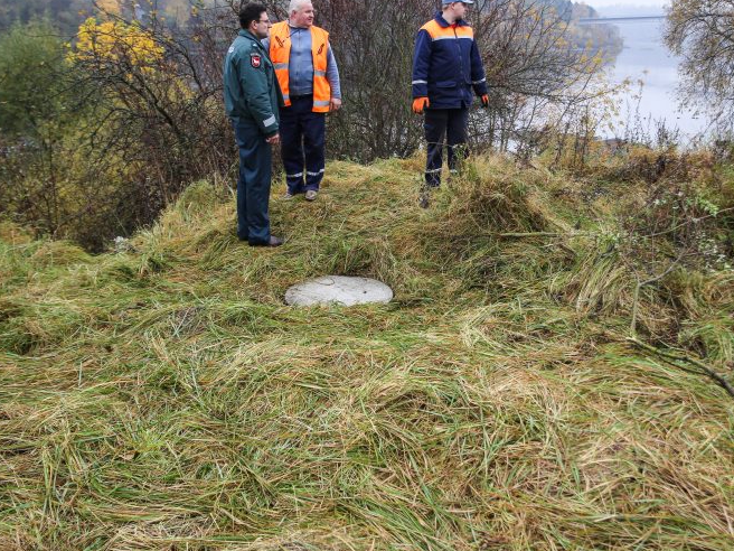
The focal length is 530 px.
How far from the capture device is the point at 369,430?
2307 mm

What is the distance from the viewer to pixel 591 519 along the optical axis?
70.1 inches

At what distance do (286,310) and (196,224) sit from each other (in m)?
2.25

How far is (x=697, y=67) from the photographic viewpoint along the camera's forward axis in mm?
15617

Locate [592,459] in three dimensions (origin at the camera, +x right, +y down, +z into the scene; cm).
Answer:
(89, 72, 202)

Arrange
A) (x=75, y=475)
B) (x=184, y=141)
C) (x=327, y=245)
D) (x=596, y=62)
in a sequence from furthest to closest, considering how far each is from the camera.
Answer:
1. (x=596, y=62)
2. (x=184, y=141)
3. (x=327, y=245)
4. (x=75, y=475)

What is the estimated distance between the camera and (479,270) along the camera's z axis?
3.82 m

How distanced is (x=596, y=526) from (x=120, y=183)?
9.60 m

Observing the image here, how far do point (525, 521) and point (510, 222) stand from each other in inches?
103

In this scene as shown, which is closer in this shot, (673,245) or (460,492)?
(460,492)

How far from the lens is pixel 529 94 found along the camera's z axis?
11.1 m

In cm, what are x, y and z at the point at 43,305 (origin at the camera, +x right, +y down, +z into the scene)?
(-204, 18, 352)

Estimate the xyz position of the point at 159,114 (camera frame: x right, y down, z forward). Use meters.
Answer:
(-3.30, -2.58, 8.67)

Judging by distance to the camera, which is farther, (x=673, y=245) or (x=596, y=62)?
(x=596, y=62)

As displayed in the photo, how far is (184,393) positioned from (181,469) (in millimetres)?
538

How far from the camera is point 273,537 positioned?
6.09 ft

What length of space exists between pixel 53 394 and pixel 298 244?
2225 mm

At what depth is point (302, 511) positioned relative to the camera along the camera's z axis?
199 cm

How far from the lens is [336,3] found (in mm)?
9243

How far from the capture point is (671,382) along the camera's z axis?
238 centimetres

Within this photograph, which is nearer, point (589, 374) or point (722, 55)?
point (589, 374)

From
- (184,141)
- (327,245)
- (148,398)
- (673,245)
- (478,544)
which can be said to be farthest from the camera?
(184,141)

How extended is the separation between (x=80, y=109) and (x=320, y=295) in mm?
7629
